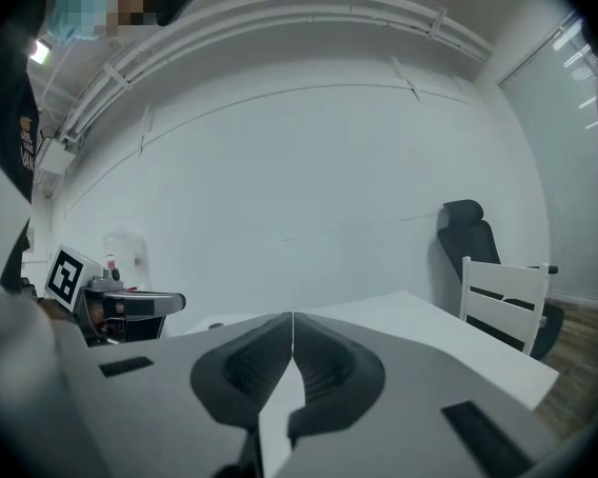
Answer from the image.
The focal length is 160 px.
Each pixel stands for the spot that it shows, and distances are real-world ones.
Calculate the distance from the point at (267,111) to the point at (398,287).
143.2 cm
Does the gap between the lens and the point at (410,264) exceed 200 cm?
No
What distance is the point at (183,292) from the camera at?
90.9 cm
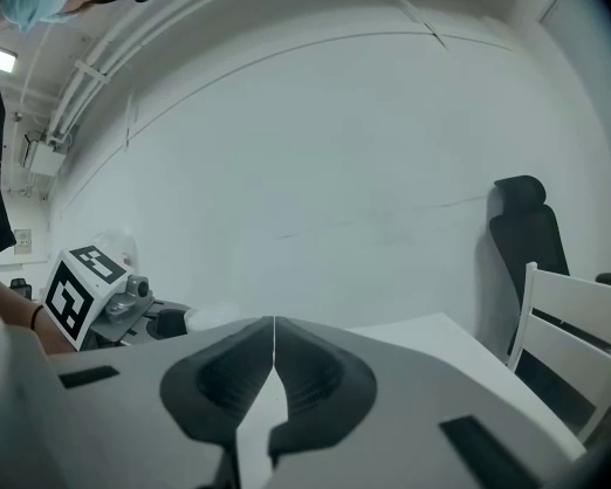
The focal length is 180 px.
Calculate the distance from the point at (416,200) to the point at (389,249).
23.7 cm
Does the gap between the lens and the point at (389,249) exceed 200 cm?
No
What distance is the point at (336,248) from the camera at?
74.4 cm
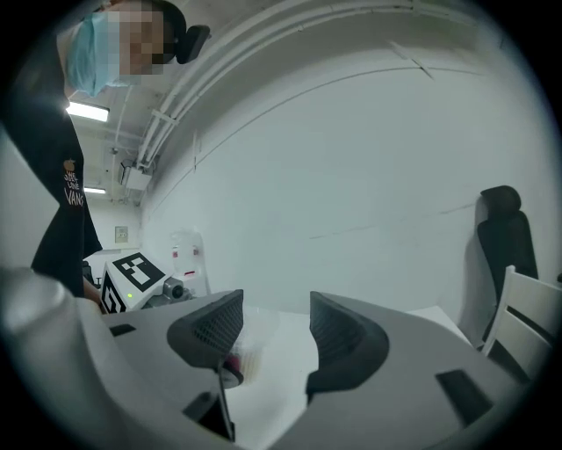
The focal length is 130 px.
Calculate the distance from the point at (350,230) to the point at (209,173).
135.6 cm
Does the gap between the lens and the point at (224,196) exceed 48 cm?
Yes
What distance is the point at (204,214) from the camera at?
122.5 cm
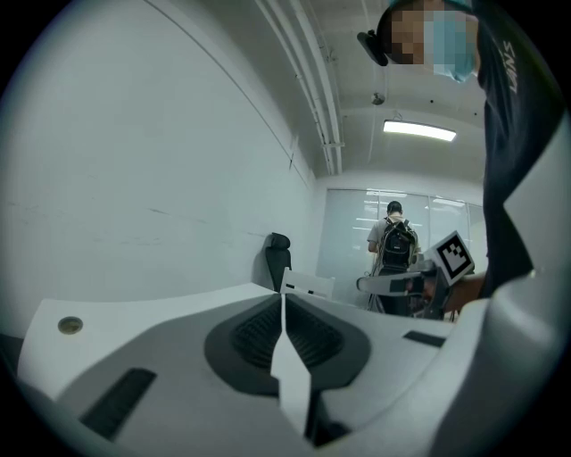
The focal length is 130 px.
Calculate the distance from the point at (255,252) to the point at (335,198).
215.5 cm
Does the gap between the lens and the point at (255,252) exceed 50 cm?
Yes
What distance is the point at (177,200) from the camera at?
56.8 cm
